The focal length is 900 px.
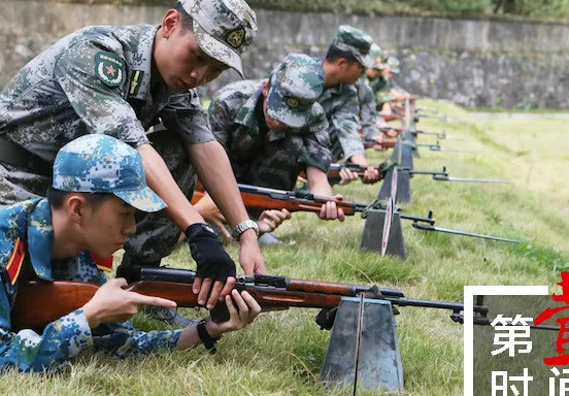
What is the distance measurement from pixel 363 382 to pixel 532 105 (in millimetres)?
29475

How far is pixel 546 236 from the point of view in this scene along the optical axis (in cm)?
854

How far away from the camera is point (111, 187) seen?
10.6 ft

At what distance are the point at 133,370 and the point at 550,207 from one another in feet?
27.2

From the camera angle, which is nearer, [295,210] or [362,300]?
[362,300]

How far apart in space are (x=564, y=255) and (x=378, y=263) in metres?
2.11

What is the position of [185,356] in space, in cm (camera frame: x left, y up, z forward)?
(41, -65, 370)

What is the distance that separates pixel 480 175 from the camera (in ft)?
40.6

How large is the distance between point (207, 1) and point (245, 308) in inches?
54.9

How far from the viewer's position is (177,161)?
15.9ft

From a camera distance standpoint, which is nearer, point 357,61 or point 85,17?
point 357,61

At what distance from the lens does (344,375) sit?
3.54m

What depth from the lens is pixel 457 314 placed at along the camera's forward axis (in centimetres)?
386

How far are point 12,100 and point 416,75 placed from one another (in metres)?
26.2

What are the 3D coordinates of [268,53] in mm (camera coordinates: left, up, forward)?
(479, 4341, 26872)

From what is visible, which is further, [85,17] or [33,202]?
[85,17]

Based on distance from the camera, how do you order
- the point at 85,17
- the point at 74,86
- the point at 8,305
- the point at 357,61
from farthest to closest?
the point at 85,17, the point at 357,61, the point at 74,86, the point at 8,305

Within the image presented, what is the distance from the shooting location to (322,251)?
641cm

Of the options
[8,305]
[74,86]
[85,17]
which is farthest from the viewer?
[85,17]

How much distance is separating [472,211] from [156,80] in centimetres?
519

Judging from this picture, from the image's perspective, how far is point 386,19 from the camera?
94.7ft

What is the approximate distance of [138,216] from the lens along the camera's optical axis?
4.69 metres

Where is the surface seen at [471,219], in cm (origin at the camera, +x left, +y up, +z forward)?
(-173, -20, 837)
